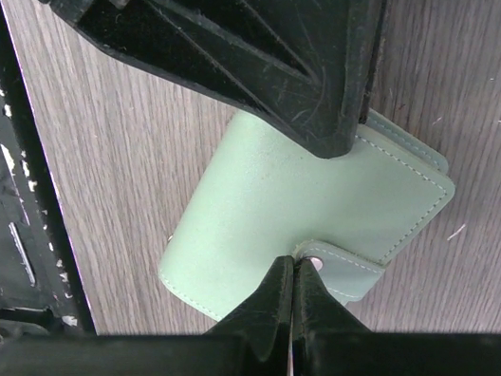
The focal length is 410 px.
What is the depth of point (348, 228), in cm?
14.5
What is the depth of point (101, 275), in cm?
20.6
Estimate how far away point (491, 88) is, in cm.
13.8
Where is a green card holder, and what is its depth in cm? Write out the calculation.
Pixel: (336, 211)
Opposite edges: (207, 170), (387, 264)
Span in the image = sqrt((387 - 207)**2 + (264 - 170)**2) = 203 px
True span ~ 7.5 cm
Distance = focal length * true span / span in the image = 410 * 7.5 / 203 = 15.1 cm
